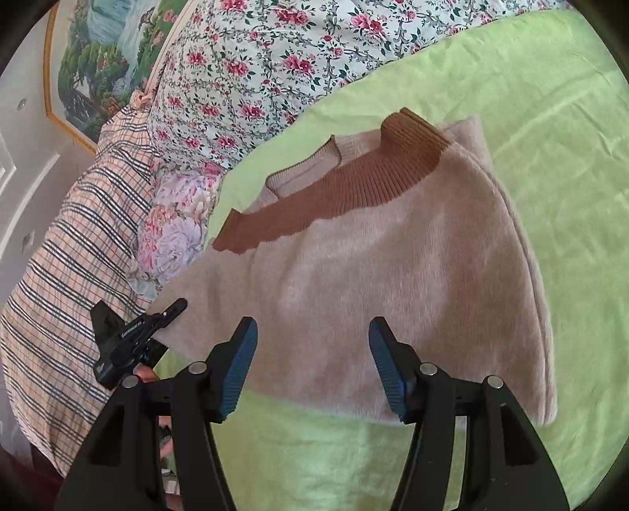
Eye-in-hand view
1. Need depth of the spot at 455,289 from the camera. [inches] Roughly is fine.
5
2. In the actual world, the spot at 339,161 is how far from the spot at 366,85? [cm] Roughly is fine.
15
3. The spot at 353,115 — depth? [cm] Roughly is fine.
31
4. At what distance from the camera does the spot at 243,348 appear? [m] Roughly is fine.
0.10
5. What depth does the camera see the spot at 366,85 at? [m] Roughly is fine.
0.30
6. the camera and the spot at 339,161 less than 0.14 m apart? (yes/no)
no
